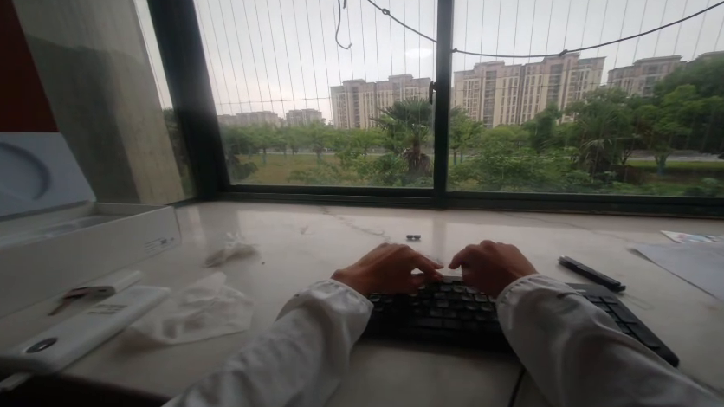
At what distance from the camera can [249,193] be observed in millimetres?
1294

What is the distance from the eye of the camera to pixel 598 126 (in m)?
6.101

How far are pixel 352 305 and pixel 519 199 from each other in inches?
29.05

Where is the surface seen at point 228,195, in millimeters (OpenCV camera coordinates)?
(-592, -54, 1296)

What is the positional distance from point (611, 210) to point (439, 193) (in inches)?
21.41

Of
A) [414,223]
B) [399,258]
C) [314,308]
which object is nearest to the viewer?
[314,308]

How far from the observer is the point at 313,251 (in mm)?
625

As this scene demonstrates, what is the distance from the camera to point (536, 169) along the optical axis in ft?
15.359

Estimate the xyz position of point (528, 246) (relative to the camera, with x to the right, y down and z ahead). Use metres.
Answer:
(0.361, 0.123, 0.550)

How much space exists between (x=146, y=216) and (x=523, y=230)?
34.51 inches

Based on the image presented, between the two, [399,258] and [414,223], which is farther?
[414,223]

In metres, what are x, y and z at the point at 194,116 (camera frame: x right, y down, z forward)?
(-0.652, -0.456, 1.114)

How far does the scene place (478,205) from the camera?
0.856 meters

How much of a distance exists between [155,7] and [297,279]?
3.928 ft

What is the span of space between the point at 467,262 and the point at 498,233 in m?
0.340

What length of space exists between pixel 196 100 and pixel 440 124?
3.086 feet

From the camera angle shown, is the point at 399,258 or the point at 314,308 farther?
the point at 399,258

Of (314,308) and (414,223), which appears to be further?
(414,223)

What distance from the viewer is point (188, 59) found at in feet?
3.249

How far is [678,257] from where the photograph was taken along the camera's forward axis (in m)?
0.467

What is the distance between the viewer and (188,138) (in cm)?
115.9

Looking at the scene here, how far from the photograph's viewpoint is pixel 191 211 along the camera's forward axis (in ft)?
4.290

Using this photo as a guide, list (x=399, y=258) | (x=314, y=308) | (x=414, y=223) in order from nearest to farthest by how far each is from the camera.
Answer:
(x=314, y=308) → (x=399, y=258) → (x=414, y=223)
